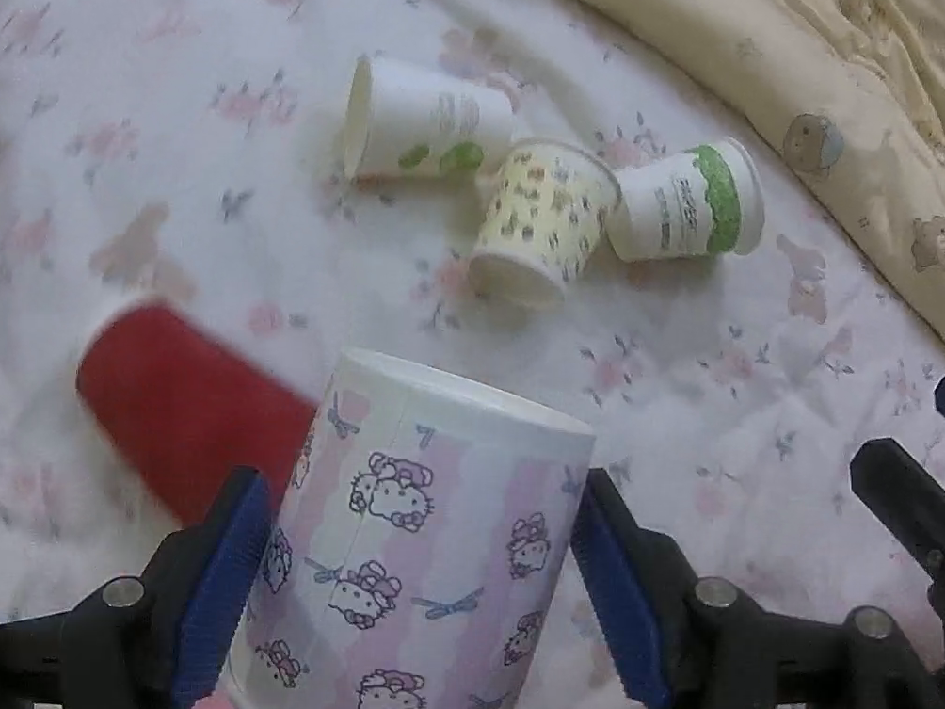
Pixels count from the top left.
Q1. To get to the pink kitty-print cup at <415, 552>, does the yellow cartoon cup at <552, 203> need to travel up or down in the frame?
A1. down

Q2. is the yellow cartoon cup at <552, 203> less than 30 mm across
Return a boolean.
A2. false

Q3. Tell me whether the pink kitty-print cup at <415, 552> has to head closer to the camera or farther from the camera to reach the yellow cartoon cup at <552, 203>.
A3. farther

